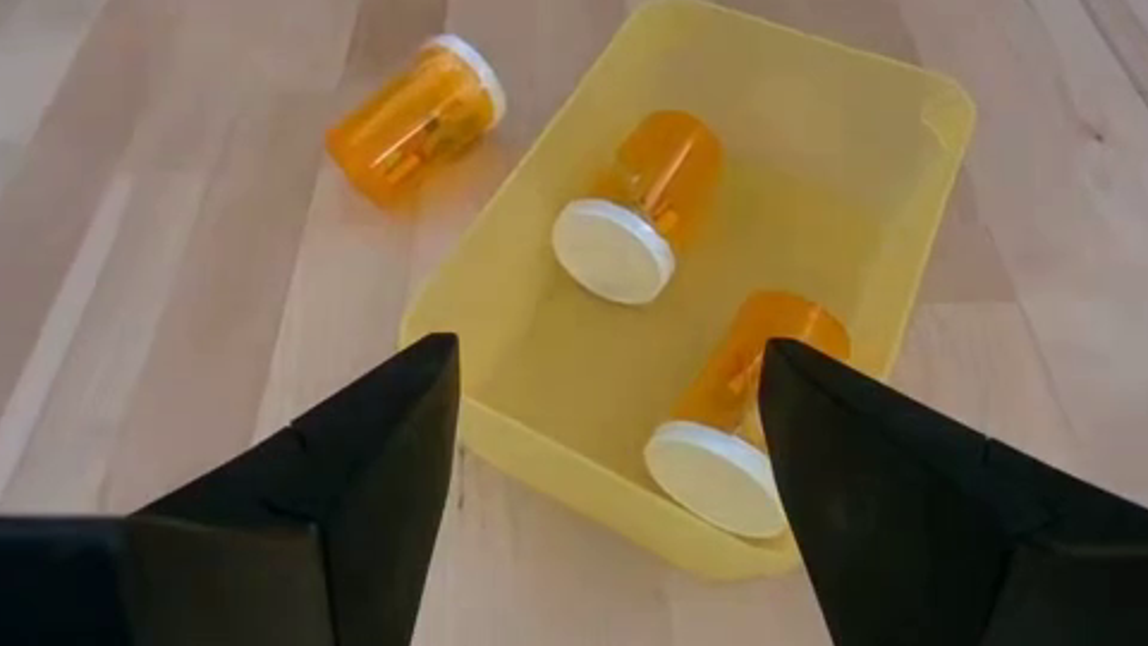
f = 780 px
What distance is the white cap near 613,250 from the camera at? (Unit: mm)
Its depth is about 276 millimetres.

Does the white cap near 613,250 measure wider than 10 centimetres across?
Nope

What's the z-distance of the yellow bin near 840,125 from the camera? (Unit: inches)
It's 11.9 inches away.

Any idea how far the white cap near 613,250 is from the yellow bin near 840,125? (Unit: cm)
Around 10.7 centimetres.

